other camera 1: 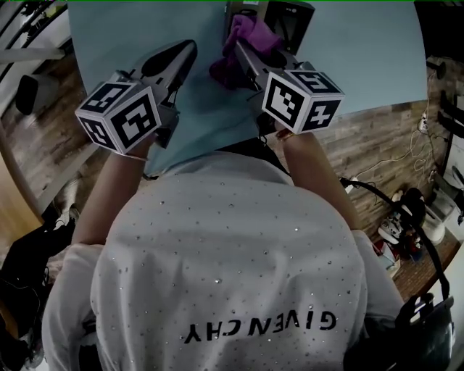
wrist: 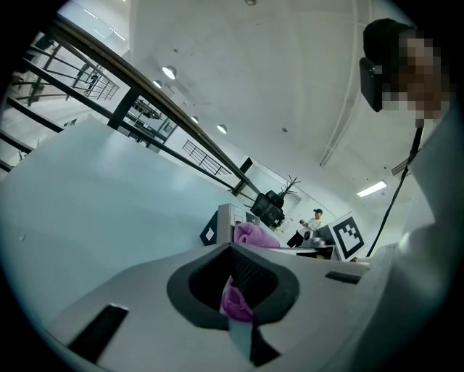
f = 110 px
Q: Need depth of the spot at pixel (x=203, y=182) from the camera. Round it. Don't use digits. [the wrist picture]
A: two feet
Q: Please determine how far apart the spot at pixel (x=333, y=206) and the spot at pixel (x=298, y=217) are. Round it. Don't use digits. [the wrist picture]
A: four feet
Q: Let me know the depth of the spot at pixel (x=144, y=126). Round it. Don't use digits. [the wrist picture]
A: fourteen feet
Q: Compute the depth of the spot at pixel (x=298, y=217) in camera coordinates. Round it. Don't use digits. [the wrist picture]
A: eleven feet
